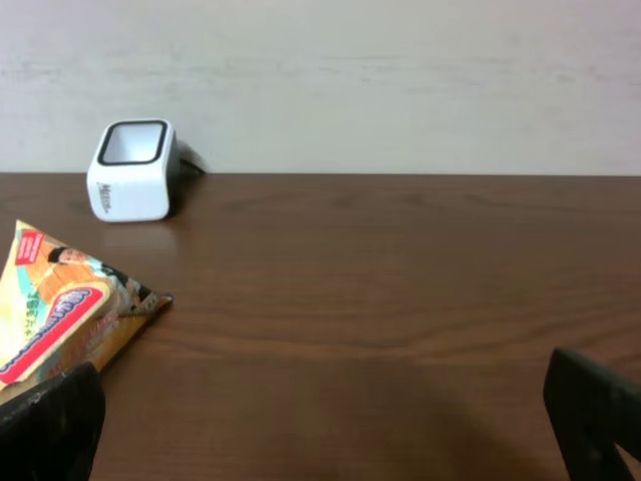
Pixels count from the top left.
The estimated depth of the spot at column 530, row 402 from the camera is 28.7 cm.
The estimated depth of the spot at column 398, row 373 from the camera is 31.0 cm.
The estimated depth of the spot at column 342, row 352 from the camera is 32.6 cm.
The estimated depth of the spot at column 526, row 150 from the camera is 58.9 cm.
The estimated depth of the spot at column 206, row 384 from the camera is 30.3 cm.
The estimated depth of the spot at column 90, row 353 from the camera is 28.4 cm.
